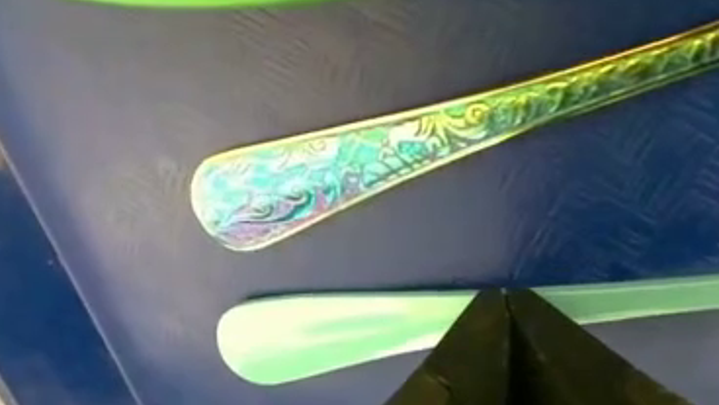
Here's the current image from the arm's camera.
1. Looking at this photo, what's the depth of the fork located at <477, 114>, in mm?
103 mm
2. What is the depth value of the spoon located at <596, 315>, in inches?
4.2 in
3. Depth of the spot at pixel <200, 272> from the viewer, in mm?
143 mm
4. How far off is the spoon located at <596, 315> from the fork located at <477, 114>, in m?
0.041 m
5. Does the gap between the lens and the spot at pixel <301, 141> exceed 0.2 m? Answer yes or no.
no
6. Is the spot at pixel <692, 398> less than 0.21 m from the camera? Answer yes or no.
yes
